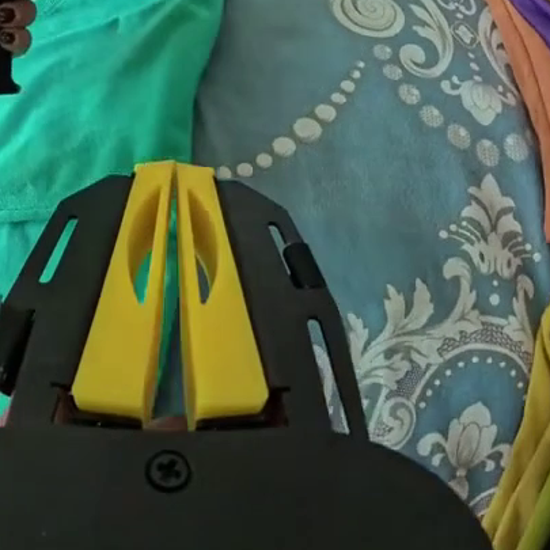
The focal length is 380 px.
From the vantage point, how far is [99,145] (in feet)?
0.796

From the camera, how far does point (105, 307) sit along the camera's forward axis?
7.1 centimetres

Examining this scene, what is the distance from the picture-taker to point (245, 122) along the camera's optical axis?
0.839ft

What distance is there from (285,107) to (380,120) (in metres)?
0.070

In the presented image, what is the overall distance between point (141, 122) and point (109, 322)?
21.8 centimetres

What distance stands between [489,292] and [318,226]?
0.117m

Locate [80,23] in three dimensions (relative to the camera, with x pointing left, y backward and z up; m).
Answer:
(0.178, -0.273, 0.237)

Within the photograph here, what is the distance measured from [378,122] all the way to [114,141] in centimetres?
19.1

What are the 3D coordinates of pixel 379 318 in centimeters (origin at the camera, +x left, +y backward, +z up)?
(-6.1, -22.5, -2.6)

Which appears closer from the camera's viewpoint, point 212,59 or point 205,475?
point 205,475

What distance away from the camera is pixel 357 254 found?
9.23 inches

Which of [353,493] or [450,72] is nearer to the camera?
[353,493]

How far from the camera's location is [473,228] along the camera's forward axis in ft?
0.773

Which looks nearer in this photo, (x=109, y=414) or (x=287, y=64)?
(x=109, y=414)

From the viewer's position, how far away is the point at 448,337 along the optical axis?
0.729 ft

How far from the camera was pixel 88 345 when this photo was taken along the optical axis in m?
0.066

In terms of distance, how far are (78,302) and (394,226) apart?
0.207m

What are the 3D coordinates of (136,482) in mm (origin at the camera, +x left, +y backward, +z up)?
(17, -49, -31)

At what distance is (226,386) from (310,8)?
326mm

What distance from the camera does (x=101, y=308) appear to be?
2.79 inches

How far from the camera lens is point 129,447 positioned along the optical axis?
0.052 metres
